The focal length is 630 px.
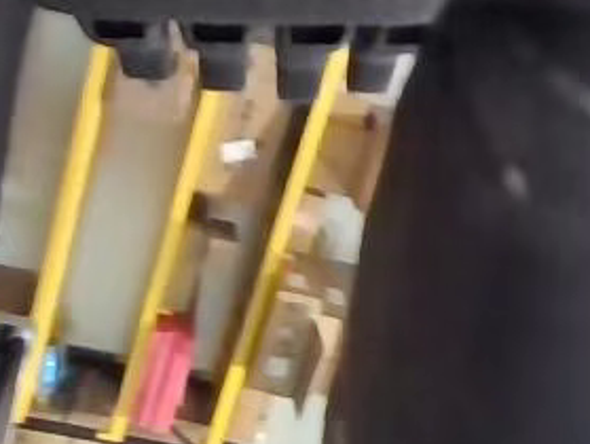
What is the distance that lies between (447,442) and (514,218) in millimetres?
21

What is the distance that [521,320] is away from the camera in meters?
0.05

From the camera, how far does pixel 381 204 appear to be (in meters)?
0.06

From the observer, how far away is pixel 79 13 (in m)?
0.09

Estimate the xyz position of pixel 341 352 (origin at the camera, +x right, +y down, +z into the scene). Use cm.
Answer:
(0.5, 1.4, 7.2)

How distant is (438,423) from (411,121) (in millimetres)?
27

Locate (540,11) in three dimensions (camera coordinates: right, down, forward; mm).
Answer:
(19, -16, 47)

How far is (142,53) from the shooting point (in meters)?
0.12

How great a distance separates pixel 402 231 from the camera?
0.195 feet

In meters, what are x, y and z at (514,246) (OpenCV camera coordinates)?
(0.017, 0.002, 0.051)

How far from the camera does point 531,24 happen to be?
4.7 cm

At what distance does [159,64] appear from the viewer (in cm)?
12.1

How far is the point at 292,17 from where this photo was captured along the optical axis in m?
0.08

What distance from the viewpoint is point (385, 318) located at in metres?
0.06
